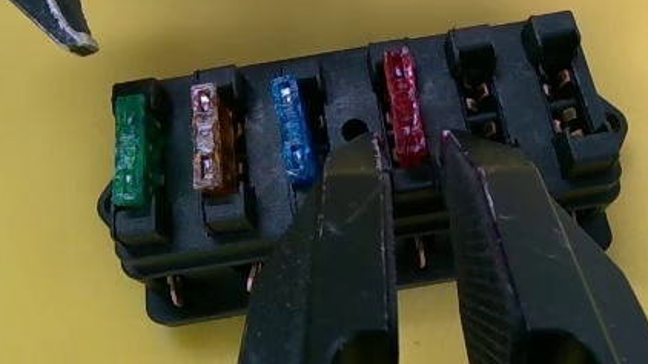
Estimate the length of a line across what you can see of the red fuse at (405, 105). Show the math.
True span ≈ 2.2 cm
Edge pixels: (398, 51), (413, 166)
Span in pixels = √((413 − 398)² + (166 − 51)²) = 116 px
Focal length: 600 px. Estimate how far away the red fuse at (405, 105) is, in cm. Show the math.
Distance = focal length × true span ÷ span in pixels = 600 × 2.2 ÷ 116 = 11.4 cm
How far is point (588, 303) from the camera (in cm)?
6.1
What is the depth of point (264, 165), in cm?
11.3
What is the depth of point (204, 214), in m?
0.10
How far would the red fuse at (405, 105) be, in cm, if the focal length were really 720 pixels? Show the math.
Distance = focal length × true span ÷ span in pixels = 720 × 2.2 ÷ 116 = 13.7 cm
